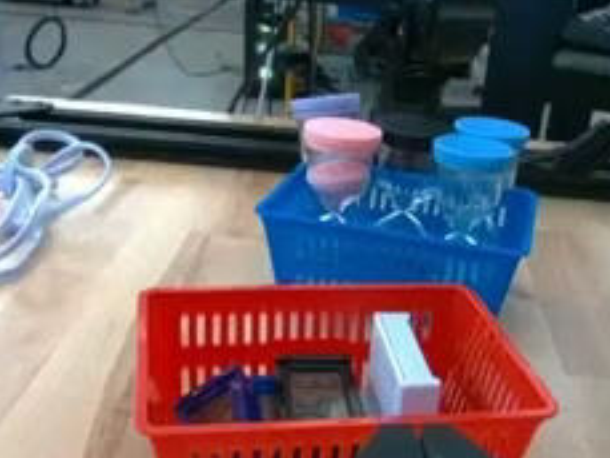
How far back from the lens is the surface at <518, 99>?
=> Roughly 102.8 cm.
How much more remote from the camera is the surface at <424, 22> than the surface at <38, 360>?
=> Roughly 21.9 cm.
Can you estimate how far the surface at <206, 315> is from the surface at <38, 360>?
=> Roughly 10.2 cm.
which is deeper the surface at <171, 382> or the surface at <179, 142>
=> The surface at <179, 142>.
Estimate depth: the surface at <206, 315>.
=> Roughly 38.5 cm.
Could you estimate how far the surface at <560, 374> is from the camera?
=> Roughly 44.1 cm.
